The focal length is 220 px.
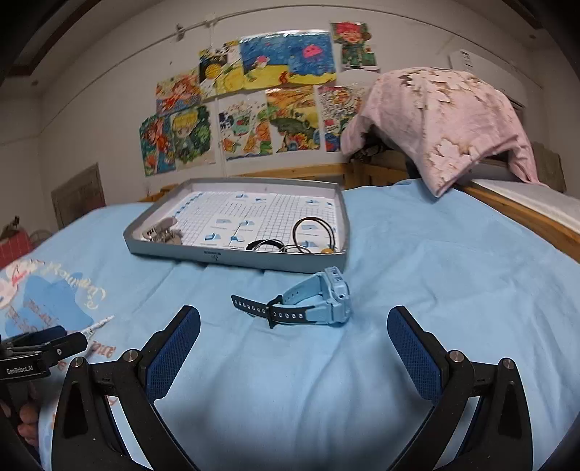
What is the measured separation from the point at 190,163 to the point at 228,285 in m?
1.137

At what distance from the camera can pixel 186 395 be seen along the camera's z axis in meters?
0.122

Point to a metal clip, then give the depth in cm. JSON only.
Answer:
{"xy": [163, 232], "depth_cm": 30.0}

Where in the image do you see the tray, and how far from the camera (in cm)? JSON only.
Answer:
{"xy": [232, 258], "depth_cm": 27.3}

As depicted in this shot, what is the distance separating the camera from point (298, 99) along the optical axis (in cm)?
99.9

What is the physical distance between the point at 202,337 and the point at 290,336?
80 mm

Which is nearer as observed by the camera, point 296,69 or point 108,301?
point 108,301

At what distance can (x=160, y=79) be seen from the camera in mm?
902

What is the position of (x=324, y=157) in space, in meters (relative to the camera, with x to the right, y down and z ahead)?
(0.176, -0.465, 1.124)

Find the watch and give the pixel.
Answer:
(308, 301)

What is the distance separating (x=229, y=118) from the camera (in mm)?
1036

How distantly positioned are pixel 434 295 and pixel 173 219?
0.355 meters

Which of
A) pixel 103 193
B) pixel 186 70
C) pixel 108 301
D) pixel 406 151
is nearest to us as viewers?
pixel 108 301

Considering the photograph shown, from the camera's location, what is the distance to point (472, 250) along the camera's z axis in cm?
19.0

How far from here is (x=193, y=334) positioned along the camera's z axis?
0.323ft

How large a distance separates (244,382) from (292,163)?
1140mm

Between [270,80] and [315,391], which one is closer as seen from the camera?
[315,391]

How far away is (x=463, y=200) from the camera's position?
11.89 inches

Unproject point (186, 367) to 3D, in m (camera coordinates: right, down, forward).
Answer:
(-0.085, 0.099, 0.145)

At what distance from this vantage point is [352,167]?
1.093m
